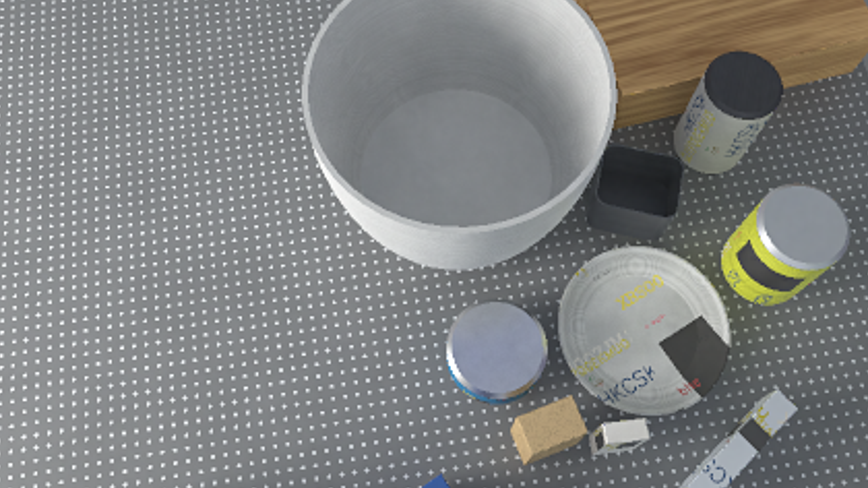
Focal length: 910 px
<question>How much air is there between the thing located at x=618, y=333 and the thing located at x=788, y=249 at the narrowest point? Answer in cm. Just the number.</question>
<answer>1.7</answer>
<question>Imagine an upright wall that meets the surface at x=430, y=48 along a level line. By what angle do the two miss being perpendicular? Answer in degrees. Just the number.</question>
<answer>78</answer>
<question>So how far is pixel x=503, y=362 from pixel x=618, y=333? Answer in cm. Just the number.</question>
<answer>11.4</answer>
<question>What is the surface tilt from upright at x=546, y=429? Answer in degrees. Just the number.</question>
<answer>90</answer>
